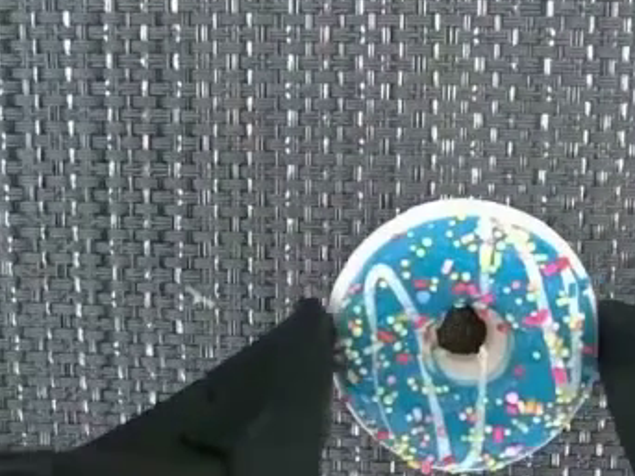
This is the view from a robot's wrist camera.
From this vantage point, how far off is pixel (506, 412)? No need to be exact. Say it as you would aloud.
Answer:
Ten centimetres.
What's the camera depth reading for pixel (467, 434)? No need to be exact. Say it as you would aloud.
Answer:
Ten centimetres.
Tell me whether pixel (484, 432) is closer to the camera than pixel (347, 415). Reply YES or NO.
Answer:
YES.
please estimate depth for pixel (332, 382)
No need to be exact. Say it as you would aloud.
Answer:
Eleven centimetres.
